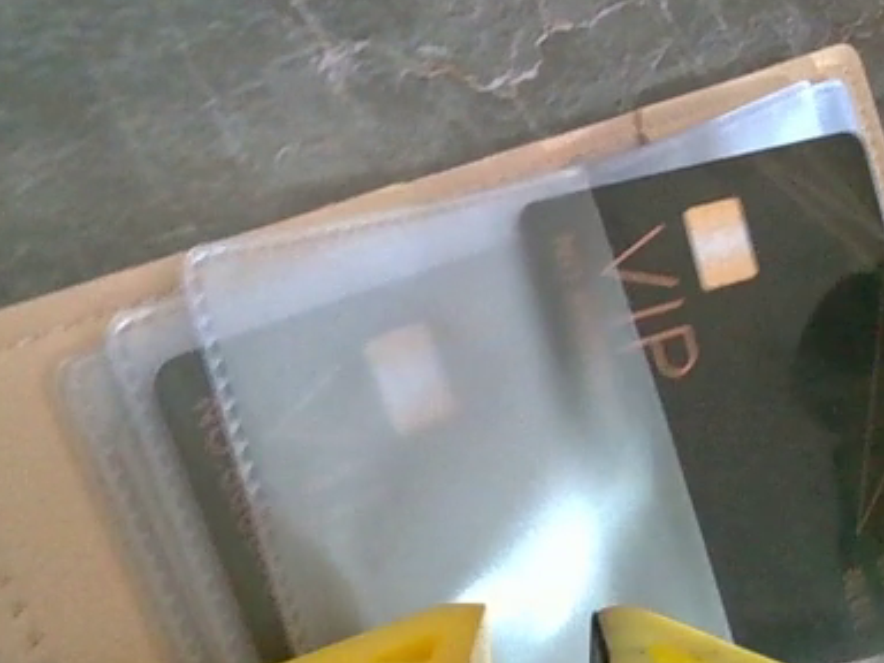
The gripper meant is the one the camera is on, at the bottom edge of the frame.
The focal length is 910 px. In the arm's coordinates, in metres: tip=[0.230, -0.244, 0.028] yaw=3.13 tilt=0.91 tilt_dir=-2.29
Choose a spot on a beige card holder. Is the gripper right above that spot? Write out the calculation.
Beige card holder: pixel (3, 493)
Where the gripper would land: (440, 639)
Offset right in the image ~ -0.048 m
Offset up in the image ~ 0.016 m
Image right, in the arm's axes = (cos(yaw), sin(yaw)) = (cos(3.13), sin(3.13)) = (-1.000, 0.012)
Image up, in the arm's axes = (-sin(yaw), cos(yaw)) = (-0.012, -1.000)
Move = offset right * image right + offset up * image up = -0.048 * (-1.000, 0.012) + 0.016 * (-0.012, -1.000) = (0.048, -0.017) m
New position = tip + move = (0.230, -0.244) + (0.048, -0.017) = (0.278, -0.261) m
Length of the move = sqrt(0.048**2 + (-0.017)**2) = 0.051 m
Lined up (within 0.02 m)? 0.051 >= 0.02, so no
